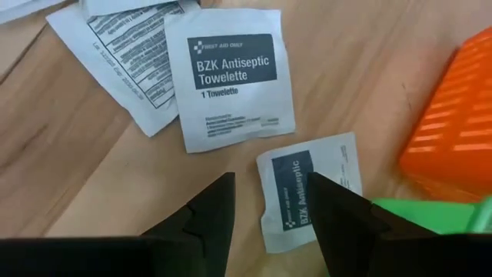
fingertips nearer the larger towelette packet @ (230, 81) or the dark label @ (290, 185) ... the dark label
